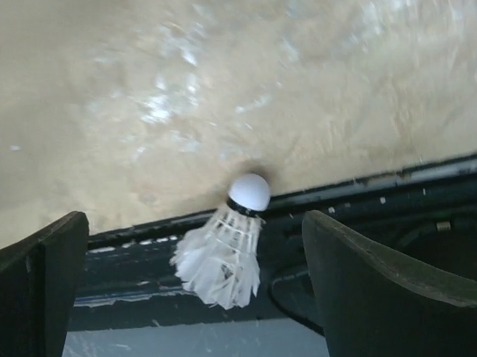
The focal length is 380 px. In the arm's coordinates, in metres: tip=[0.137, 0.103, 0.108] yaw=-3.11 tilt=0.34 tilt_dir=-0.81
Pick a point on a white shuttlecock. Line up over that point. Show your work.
White shuttlecock: at (214, 258)
Spot straight below the gripper: (235, 103)
Error right in the image: about -0.002 m
Error up in the image: about -0.086 m
Image right, in the arm's axes = (cos(yaw), sin(yaw)) = (cos(-3.11), sin(-3.11)) = (-1.000, -0.032)
Image up, in the arm's axes = (-sin(yaw), cos(yaw)) = (0.032, -1.000)
Move = error right * image right + error up * image up = -0.002 * (-1.000, -0.032) + (-0.086) * (0.032, -1.000) = (-0.001, 0.086) m
Goal = tip + move = (0.137, 0.103) + (-0.001, 0.086) = (0.136, 0.189) m
Length of the move = sqrt((-0.001)^2 + 0.086^2) = 0.086 m
Lined up to begin with (within 0.02 m)? 0.086 >= 0.02, so no
